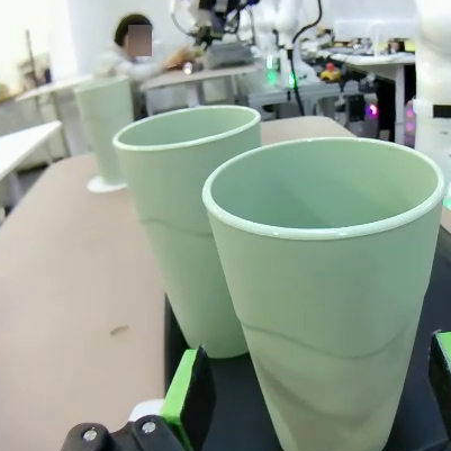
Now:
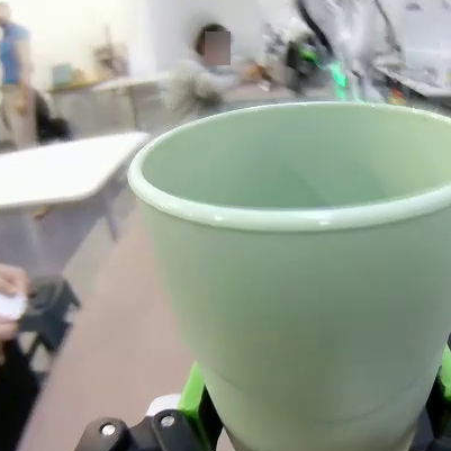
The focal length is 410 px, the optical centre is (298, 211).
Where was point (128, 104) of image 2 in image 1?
[52, 111]
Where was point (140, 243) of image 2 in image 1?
[31, 215]
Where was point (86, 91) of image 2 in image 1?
[9, 104]
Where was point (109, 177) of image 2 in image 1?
[15, 165]
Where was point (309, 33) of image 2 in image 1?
out of view
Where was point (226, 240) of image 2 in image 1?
moved
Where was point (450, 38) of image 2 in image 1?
[381, 6]
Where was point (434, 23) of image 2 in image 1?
out of view
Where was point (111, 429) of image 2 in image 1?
on the gripper
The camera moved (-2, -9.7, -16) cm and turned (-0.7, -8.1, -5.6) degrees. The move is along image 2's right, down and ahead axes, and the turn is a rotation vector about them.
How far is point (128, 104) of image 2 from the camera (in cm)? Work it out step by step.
Match in image 1: (52, 111)
Lens distortion: too large to triangulate
Estimated depth: about 373.7 cm
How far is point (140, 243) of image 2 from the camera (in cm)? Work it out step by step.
Match in image 1: (31, 215)
Lens distortion: too large to triangulate
Estimated depth: about 73.1 cm
